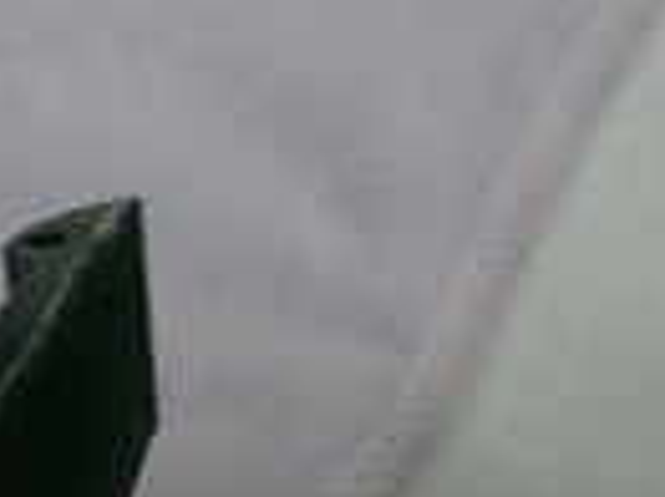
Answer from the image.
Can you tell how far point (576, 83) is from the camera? Approximately 0.172 m.
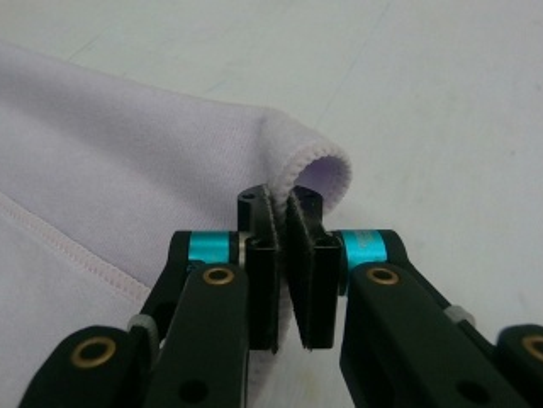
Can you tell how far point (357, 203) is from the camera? Approximately 0.178 m.
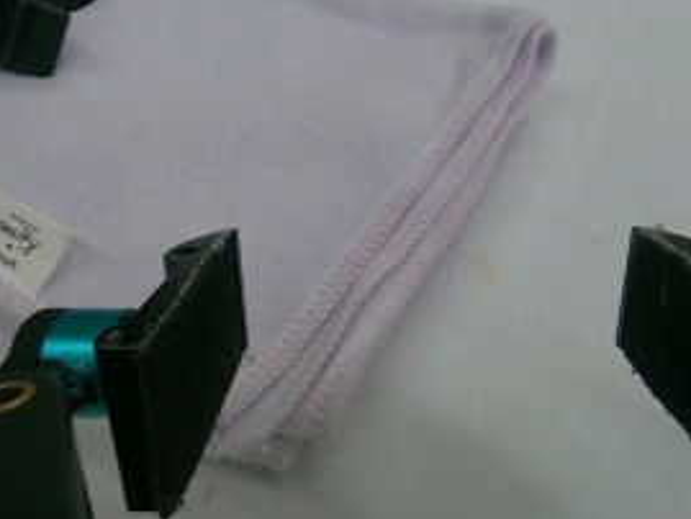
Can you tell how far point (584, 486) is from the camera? Approximately 0.129 m.
